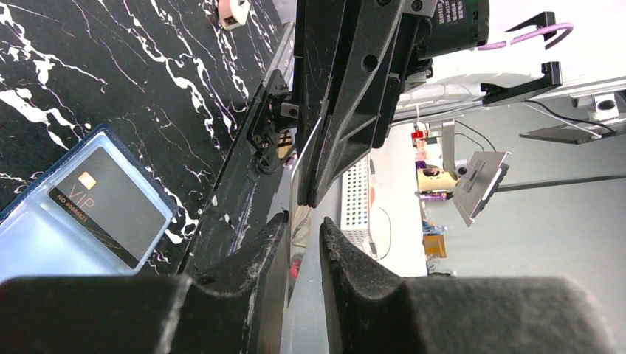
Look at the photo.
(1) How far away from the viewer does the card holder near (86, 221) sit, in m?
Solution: 0.221 m.
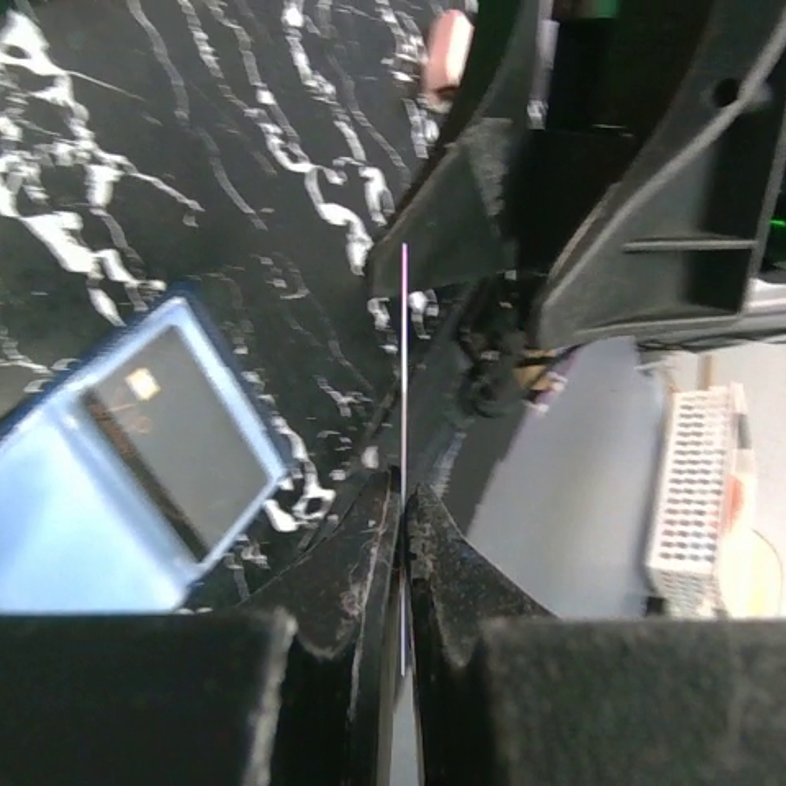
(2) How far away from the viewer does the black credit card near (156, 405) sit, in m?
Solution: 0.278 m.
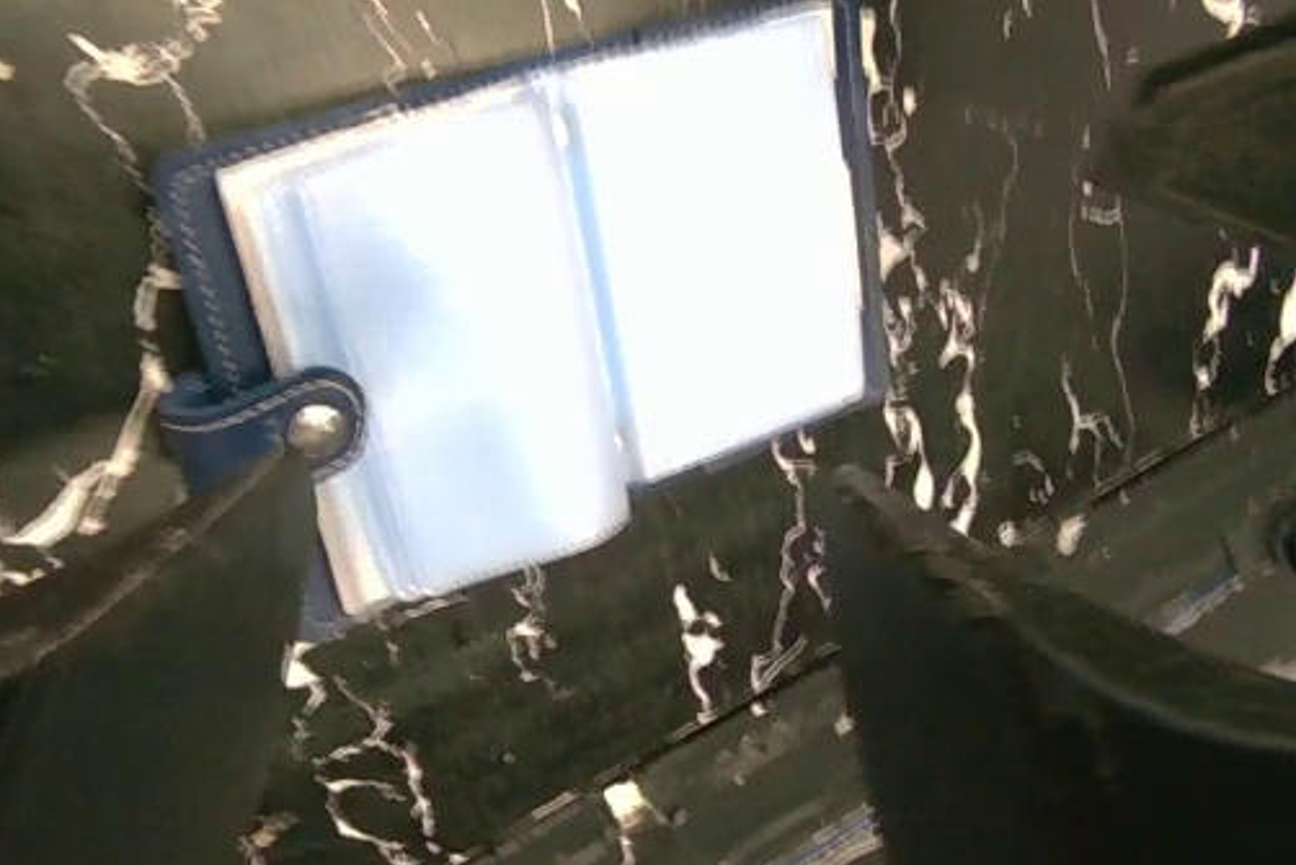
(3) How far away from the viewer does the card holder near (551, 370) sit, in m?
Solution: 0.226 m.
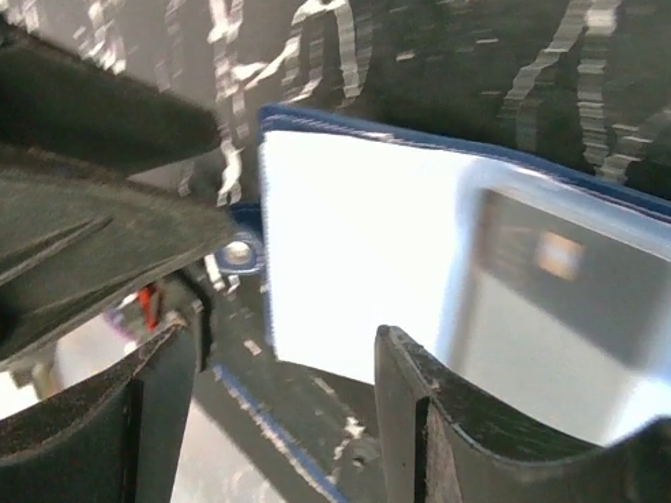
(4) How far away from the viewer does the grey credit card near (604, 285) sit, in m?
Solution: 0.145 m.
